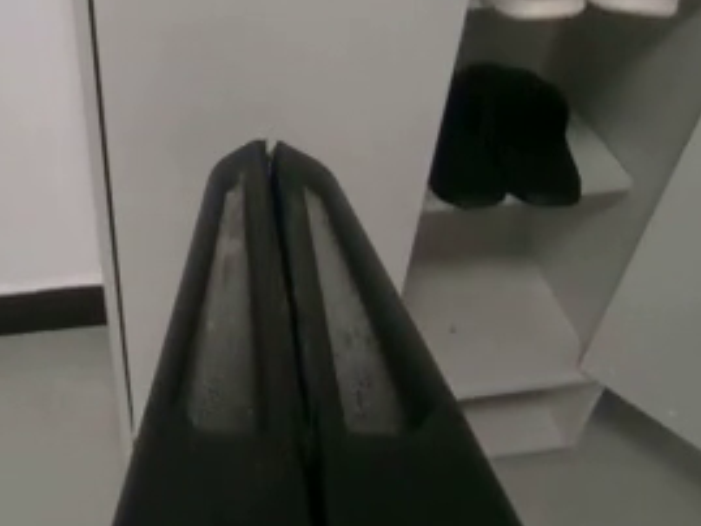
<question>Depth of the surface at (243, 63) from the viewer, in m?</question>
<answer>Approximately 0.571 metres.</answer>
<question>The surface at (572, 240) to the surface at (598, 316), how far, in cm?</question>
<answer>~9.2 centimetres</answer>
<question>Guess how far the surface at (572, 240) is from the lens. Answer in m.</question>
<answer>I'd estimate 1.034 metres.</answer>
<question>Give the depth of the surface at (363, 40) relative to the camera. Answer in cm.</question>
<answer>I'd estimate 59.3 centimetres.</answer>
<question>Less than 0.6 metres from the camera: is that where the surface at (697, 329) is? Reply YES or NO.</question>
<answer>NO</answer>
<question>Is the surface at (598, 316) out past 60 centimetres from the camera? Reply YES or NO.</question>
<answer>YES</answer>
